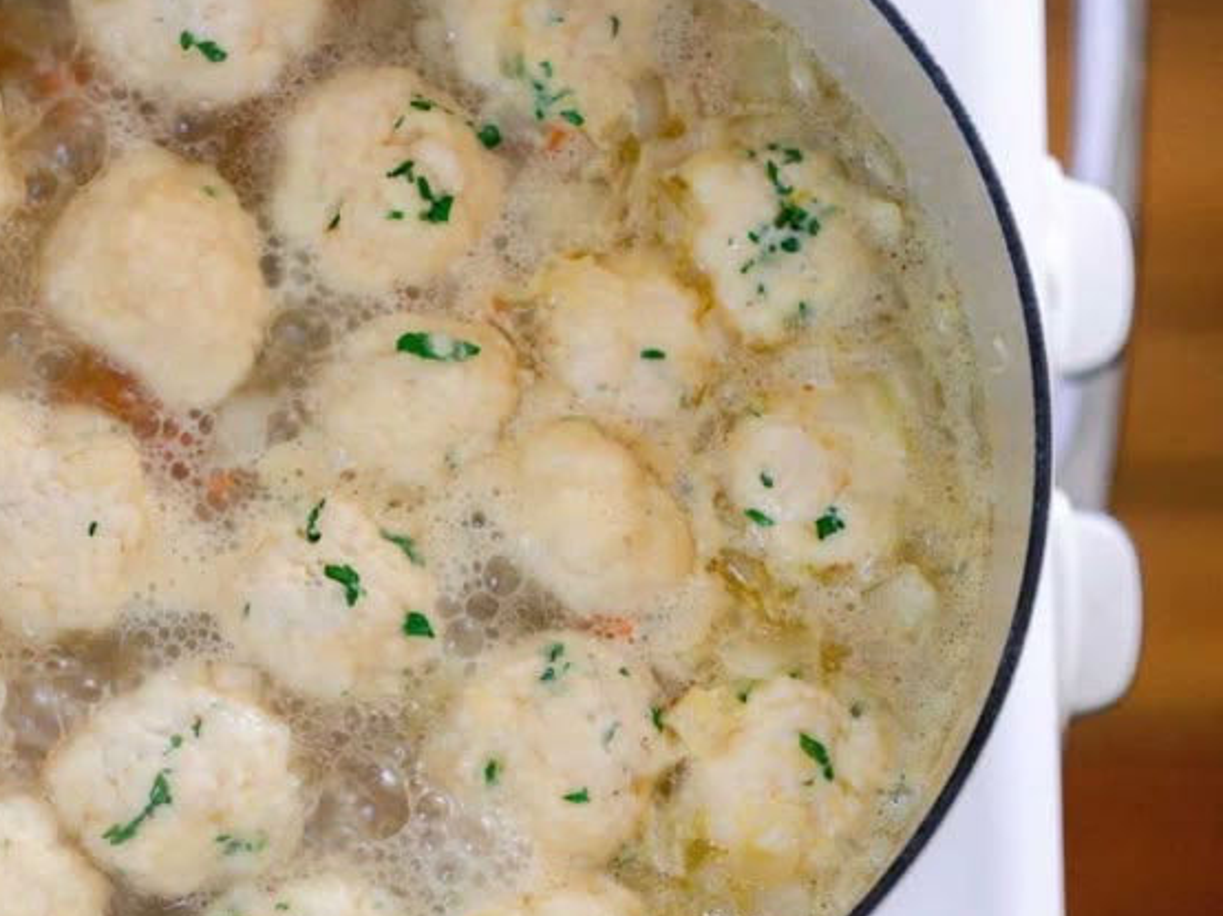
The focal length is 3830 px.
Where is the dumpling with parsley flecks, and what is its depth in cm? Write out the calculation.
Location: (182, 784)
Opposite edges: (45, 786), (301, 782)
Size in pixels = sqrt((301 - 45)**2 + (786 - 782)**2) = 256 px
Physical size ~ 5.3 cm
Distance from the camera = focal length * physical size / size in pixels = 3830 * 5.3 / 256 = 79.3 cm
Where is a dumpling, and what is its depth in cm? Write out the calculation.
Location: (162, 274)
Opposite edges: (109, 166), (219, 402)
Size in pixels = sqrt((219 - 109)**2 + (402 - 166)**2) = 260 px
Physical size ~ 5.4 cm
Distance from the camera = focal length * physical size / size in pixels = 3830 * 5.4 / 260 = 79.5 cm
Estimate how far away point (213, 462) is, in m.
0.802
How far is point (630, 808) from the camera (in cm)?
80.0
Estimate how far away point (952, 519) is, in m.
0.809
